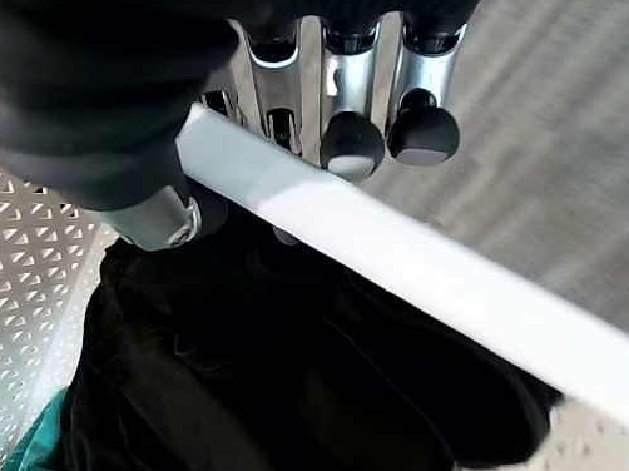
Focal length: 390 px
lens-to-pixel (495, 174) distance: 0.710 m
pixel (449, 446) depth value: 0.150 m
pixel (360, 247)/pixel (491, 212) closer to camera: pixel (360, 247)
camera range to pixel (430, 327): 0.156 m
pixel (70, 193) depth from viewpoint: 0.062 m
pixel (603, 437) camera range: 0.137 m
